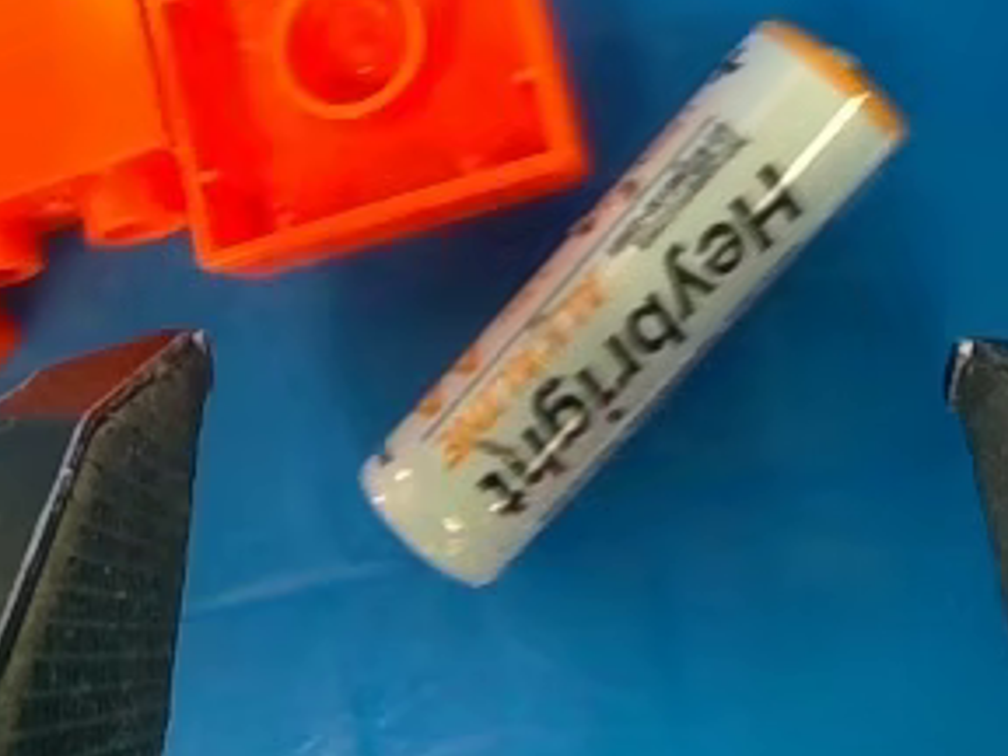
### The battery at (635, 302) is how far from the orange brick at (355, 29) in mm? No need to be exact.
31 mm

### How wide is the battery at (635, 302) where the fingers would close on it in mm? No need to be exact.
14 mm

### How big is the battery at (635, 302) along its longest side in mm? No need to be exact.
52 mm

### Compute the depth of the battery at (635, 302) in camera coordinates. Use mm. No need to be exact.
111 mm

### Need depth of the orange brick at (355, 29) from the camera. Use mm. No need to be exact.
111 mm

